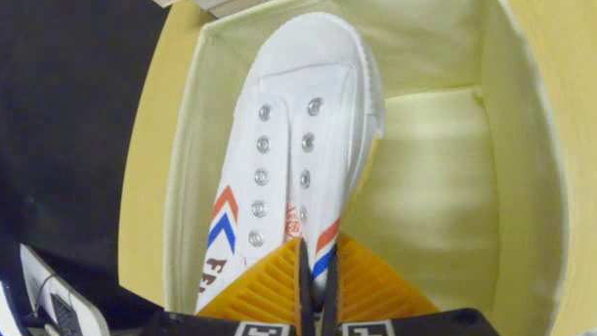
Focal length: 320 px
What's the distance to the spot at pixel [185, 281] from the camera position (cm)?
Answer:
17.8 cm
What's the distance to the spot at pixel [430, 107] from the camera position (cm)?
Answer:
27.2 cm
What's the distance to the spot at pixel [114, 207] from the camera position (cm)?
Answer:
84.7 cm
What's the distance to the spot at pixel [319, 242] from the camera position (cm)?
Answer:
12.9 cm
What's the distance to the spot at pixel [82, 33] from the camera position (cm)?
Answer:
63.5 cm
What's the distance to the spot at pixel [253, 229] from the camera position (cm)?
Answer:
15.5 cm
